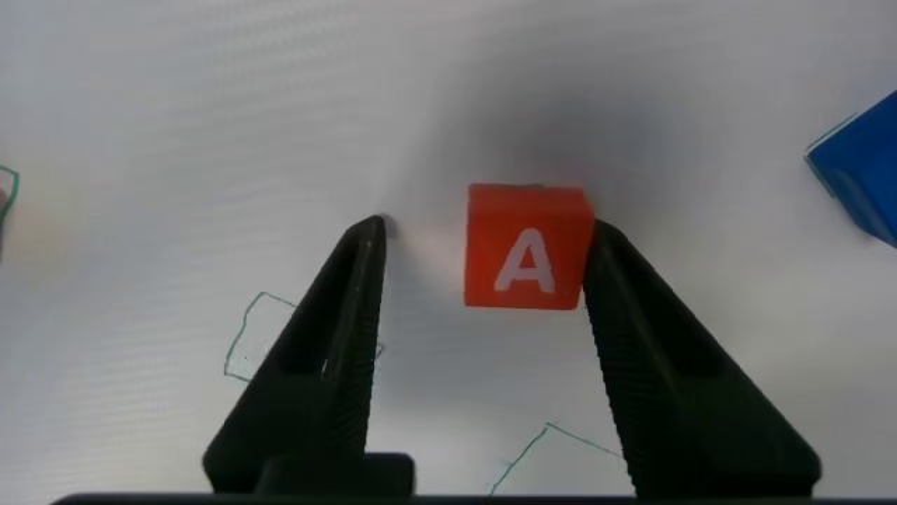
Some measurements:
What's the minimum gripper opening that fits around the block located at 530,223?
1. 1.1 inches 2. 1.9 inches 3. 3.4 inches 4. 0.6 inches
1
